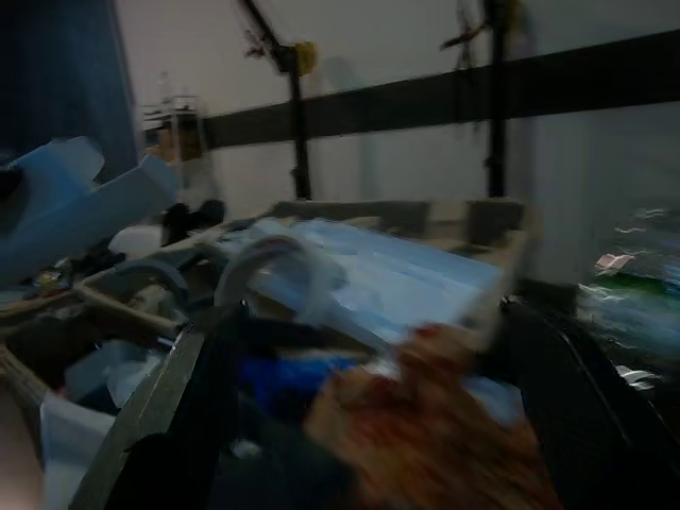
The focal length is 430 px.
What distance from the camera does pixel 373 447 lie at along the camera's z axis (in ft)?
0.412

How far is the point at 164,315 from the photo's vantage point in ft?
1.019

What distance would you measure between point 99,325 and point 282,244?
0.643 ft

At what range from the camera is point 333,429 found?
134 millimetres

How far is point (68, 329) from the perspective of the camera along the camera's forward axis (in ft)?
1.180

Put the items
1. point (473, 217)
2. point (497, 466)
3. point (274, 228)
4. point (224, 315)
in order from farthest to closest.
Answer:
point (473, 217) > point (274, 228) > point (497, 466) > point (224, 315)

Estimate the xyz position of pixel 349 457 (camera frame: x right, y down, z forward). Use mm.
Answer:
(3, 61, 125)

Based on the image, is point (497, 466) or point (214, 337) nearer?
point (214, 337)

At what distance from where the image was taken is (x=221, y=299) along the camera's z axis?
0.283 meters

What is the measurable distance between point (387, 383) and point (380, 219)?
0.312 m

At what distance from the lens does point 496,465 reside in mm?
122

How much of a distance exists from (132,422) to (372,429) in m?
0.082

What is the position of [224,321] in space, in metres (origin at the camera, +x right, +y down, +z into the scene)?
(-0.024, 0.015, 0.088)

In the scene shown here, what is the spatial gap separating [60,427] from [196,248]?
179 mm

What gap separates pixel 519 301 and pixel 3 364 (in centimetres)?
33.7

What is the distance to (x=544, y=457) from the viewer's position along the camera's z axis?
82 mm

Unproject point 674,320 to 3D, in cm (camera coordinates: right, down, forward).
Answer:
(18.6, 3.9, 23.7)

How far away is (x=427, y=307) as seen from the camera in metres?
0.260

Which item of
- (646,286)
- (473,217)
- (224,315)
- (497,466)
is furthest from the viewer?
(473,217)

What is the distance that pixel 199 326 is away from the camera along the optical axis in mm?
85

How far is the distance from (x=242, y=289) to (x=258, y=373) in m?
0.103

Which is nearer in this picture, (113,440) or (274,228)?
(113,440)
